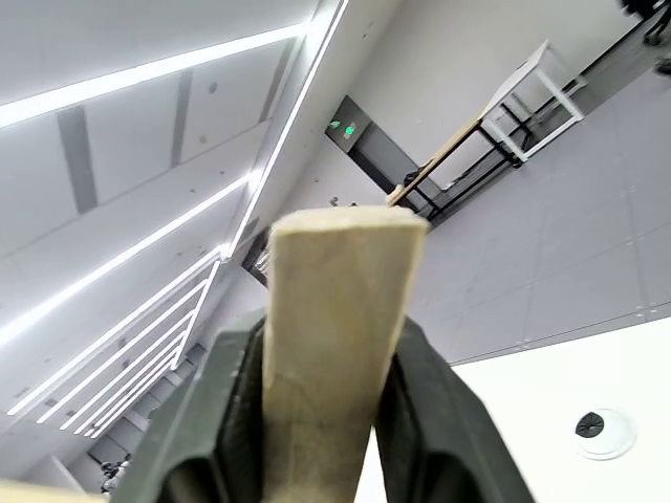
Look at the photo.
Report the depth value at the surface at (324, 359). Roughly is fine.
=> 6 cm.
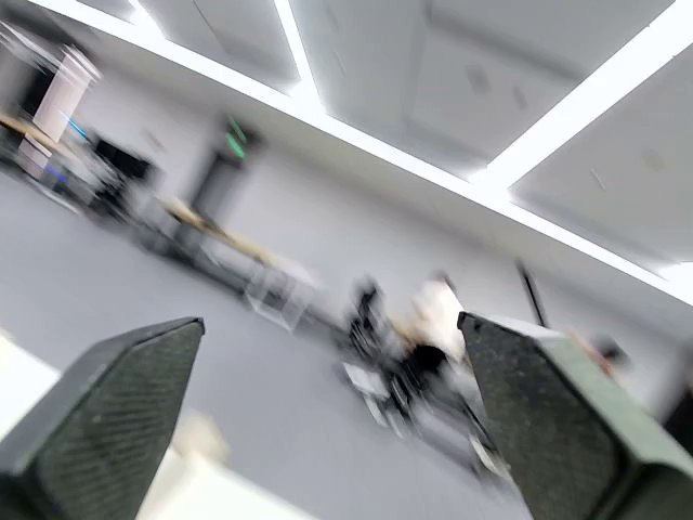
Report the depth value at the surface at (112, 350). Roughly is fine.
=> 7 cm.
